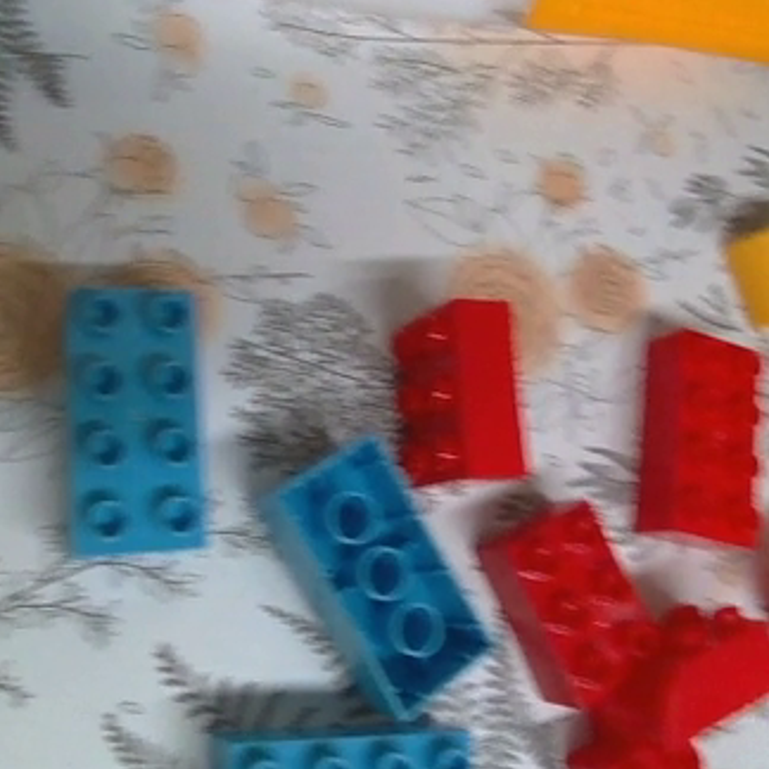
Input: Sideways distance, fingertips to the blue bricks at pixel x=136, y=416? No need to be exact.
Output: Left 0.05 m
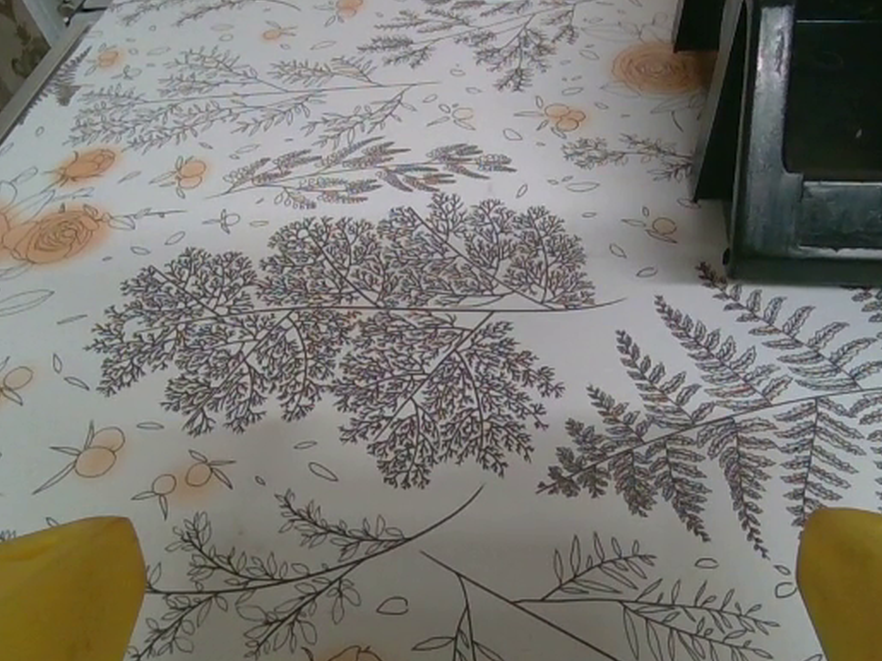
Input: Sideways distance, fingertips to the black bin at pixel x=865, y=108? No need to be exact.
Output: Right 0.15 m
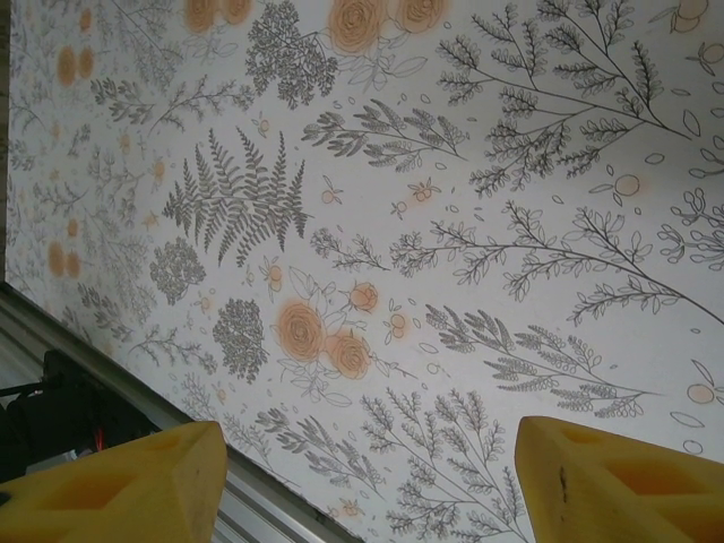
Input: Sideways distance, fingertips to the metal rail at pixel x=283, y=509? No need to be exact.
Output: Left 0.06 m
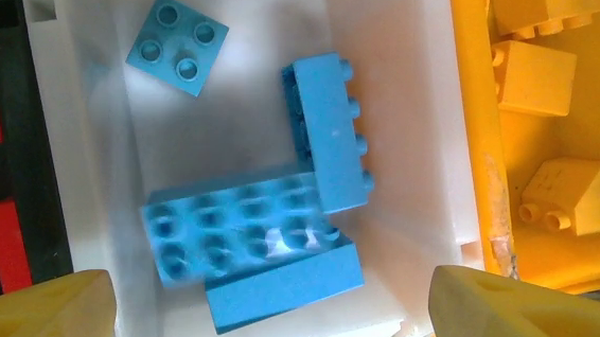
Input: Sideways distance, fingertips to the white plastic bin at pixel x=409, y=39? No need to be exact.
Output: Right 0.05 m
